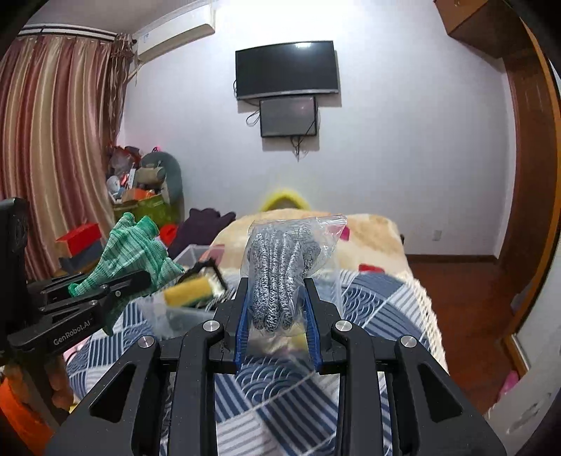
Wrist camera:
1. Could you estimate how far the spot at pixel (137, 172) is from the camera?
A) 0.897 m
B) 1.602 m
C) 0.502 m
B) 1.602 m
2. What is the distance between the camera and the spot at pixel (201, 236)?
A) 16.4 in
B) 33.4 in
B) 33.4 in
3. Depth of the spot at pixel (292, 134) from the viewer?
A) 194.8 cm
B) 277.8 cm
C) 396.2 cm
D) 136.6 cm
D) 136.6 cm
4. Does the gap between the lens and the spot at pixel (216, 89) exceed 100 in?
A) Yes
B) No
B) No
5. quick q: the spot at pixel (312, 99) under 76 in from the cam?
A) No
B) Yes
B) Yes
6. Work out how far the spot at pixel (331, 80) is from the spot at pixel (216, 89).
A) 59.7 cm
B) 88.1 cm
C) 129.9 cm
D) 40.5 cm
B) 88.1 cm
